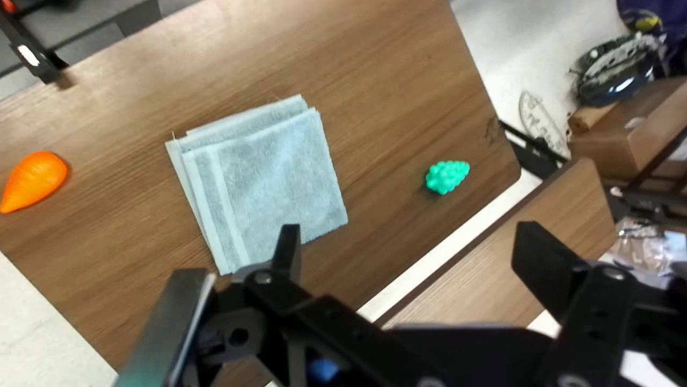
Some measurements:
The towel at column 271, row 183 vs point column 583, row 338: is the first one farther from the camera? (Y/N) Y
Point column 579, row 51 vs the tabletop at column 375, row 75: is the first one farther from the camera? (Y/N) Y
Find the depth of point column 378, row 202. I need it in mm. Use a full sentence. The range from the camera to point column 378, row 202 is 555 millimetres.
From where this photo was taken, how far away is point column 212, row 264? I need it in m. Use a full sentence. The camera sees point column 212, row 264 at a depth of 0.487 metres.
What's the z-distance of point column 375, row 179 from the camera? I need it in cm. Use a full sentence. Point column 375, row 179 appears at a camera distance of 55.1 centimetres.
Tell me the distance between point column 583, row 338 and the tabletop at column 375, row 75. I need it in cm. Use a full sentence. As the crow flies, point column 583, row 338 to the tabletop at column 375, row 75 is 49.2 centimetres.
